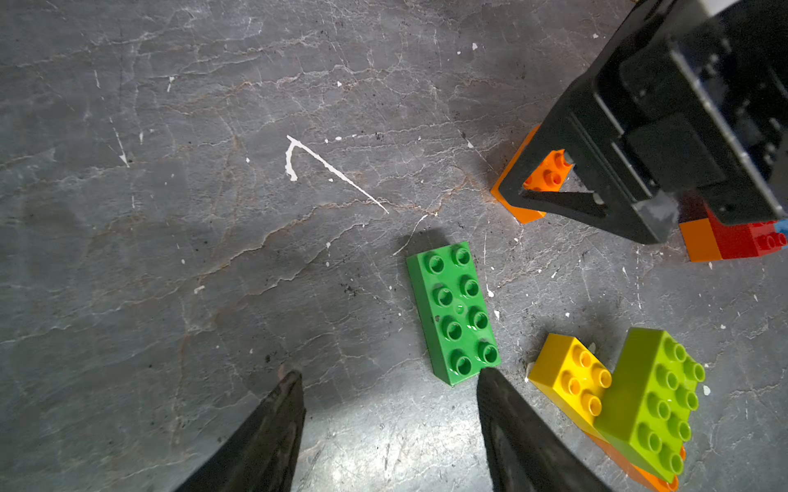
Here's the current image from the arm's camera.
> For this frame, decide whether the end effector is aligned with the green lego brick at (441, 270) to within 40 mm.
Yes
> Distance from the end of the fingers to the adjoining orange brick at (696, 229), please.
Approximately 284 mm
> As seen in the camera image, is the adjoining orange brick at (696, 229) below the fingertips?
No
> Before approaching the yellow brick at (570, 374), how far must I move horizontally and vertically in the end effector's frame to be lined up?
Right: 98 mm / down: 46 mm
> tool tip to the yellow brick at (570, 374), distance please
Approximately 116 mm
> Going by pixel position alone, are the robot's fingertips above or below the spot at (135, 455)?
Above
